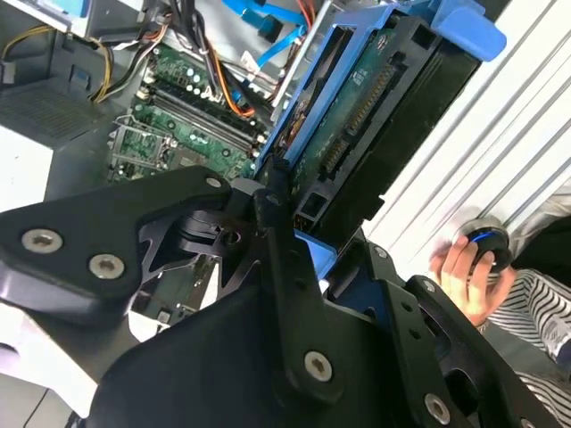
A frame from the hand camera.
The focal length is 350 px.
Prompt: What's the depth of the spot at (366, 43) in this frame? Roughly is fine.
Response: Depth: 130 millimeters.

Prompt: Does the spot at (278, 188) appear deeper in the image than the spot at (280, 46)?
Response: Nope.

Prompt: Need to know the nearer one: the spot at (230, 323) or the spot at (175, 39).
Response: The spot at (230, 323) is closest.

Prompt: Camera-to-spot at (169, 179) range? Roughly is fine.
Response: Somewhere near 103 millimeters.

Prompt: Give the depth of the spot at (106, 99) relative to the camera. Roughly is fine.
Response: About 438 millimeters from the camera.

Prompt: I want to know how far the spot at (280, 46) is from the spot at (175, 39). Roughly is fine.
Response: About 136 millimeters apart.

